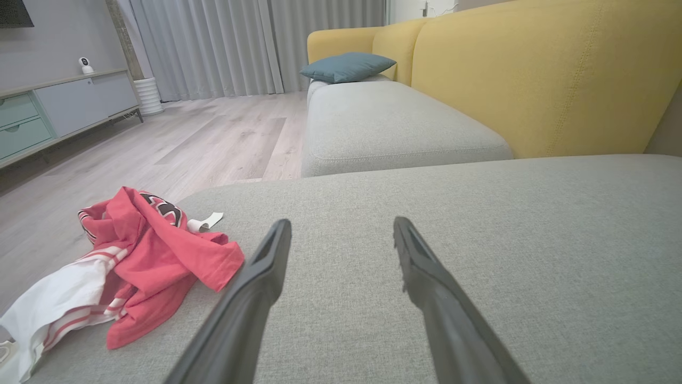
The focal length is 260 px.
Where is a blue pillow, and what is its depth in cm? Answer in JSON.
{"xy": [346, 67], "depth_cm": 160.0}
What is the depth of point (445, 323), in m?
0.064
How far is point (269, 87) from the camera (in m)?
3.525
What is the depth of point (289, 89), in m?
3.599
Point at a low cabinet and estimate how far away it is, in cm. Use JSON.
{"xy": [64, 106], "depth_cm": 173.0}
